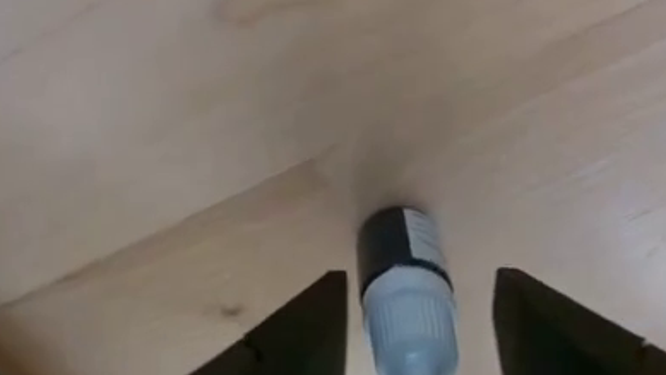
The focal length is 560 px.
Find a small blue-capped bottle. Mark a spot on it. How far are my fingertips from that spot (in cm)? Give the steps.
Where the fingertips would meet: pixel (403, 293), depth ≈ 11.0 cm
Small blue-capped bottle: pixel (406, 290), depth ≈ 10.9 cm
Ahead = object depth - fingertip depth = 10.9 - 11.0 = -0.1 cm
Right of the fingertips ≈ 0.1 cm
Down from the fingertips ≈ -0.1 cm
Straight-line distance = √(ahead² + right² + down²) = √((-0.1)² + 0.1² + (-0.1)²) = 0.2 cm
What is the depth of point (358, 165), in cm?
12.4
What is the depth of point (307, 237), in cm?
13.2
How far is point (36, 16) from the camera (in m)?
0.105
